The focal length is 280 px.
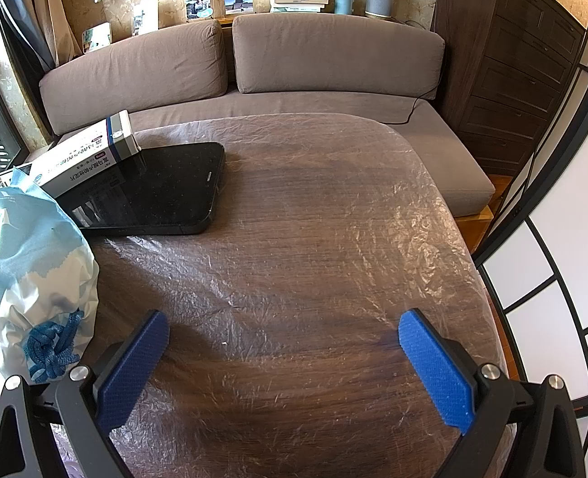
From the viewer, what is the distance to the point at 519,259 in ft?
1.856

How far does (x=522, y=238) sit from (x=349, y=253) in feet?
2.345

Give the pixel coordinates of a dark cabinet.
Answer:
(508, 50)

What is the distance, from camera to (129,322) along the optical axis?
0.340ft

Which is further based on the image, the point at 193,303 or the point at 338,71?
the point at 338,71

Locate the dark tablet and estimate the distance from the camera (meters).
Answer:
(155,190), 0.140 meters

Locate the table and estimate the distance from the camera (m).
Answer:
(300,222), 0.138 m

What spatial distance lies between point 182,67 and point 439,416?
1194 mm

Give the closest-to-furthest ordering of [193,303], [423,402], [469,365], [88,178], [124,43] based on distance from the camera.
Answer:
1. [469,365]
2. [423,402]
3. [193,303]
4. [88,178]
5. [124,43]

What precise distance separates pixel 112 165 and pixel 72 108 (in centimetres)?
125.2

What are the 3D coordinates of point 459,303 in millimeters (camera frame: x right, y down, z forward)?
(79, 31, 114)

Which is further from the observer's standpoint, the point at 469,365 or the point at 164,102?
the point at 164,102

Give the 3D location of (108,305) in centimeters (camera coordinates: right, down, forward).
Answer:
(-8.7, 3.1, 10.7)

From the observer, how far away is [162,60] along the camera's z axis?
2.737 ft

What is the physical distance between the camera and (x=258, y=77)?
963 mm

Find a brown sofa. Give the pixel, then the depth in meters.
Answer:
(254,68), 0.934 meters

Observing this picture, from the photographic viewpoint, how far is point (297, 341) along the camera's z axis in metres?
0.105

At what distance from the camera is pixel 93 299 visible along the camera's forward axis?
0.344 ft

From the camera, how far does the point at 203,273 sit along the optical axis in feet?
0.393

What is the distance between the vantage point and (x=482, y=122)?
1.002 metres

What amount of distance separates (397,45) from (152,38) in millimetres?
965
